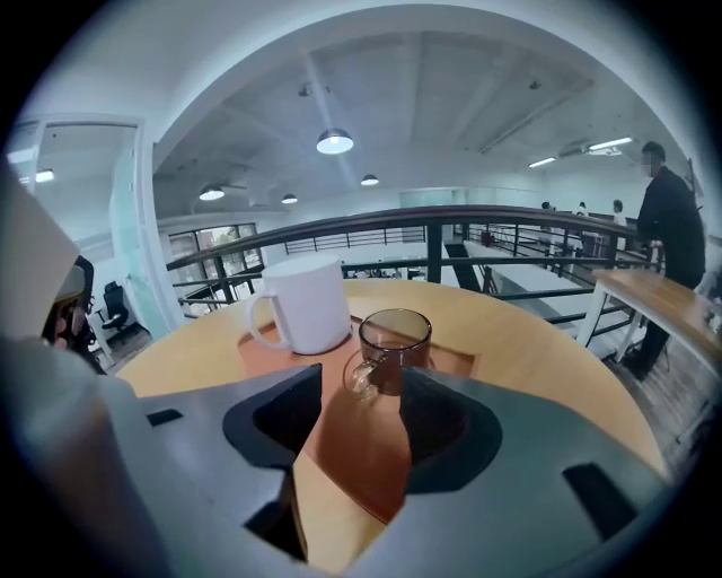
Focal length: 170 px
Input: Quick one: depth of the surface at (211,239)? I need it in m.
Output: That's 4.10 metres.
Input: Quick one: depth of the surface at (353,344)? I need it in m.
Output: That's 0.18 metres.
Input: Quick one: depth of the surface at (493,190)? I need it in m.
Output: That's 4.54 metres.
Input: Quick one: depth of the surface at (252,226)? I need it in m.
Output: That's 5.74 metres.
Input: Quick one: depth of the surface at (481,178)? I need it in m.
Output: That's 4.35 metres.
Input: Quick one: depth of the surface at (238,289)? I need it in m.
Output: That's 4.89 metres.
